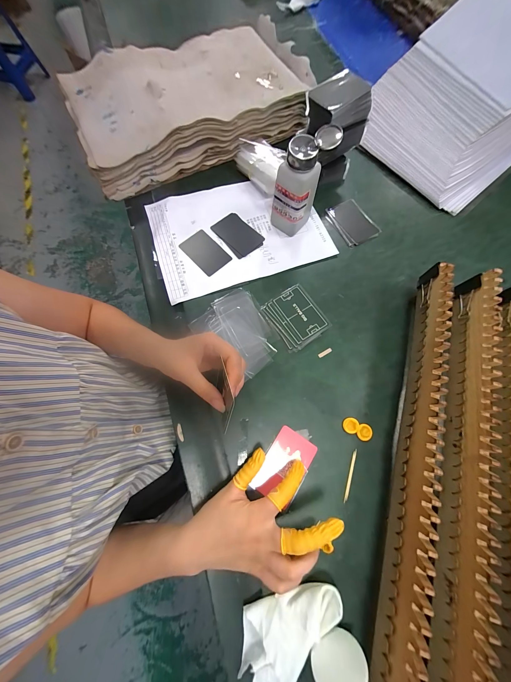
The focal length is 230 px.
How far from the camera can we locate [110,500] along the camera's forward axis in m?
0.238

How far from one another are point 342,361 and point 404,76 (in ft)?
2.039

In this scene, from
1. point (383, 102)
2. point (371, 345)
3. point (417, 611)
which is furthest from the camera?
point (383, 102)

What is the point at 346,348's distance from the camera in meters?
0.350

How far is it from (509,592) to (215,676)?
44.88 inches

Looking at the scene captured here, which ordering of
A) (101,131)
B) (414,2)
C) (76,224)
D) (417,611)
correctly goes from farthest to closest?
(76,224) → (414,2) → (101,131) → (417,611)

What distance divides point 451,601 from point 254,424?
26.0 centimetres

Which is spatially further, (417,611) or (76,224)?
(76,224)

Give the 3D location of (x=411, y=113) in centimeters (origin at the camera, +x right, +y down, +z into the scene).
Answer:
(30.4, -44.2, 44.8)

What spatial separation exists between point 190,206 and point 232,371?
0.350 meters

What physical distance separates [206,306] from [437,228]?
0.437m

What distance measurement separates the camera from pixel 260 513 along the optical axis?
25.7 centimetres

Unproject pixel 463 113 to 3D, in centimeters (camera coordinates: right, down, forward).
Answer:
(38.1, -41.6, 42.2)

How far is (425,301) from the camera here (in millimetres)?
324

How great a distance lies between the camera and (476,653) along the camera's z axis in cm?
20.1

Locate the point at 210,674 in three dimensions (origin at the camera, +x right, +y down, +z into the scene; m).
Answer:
(-0.155, 1.153, 0.795)

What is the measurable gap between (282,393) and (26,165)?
87.27 inches

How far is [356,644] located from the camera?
0.783ft

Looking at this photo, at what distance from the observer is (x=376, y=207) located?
0.431 metres

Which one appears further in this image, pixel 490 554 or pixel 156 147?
pixel 156 147

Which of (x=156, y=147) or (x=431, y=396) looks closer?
(x=431, y=396)

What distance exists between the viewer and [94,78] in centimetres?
40.8

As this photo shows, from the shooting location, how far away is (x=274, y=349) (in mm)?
346
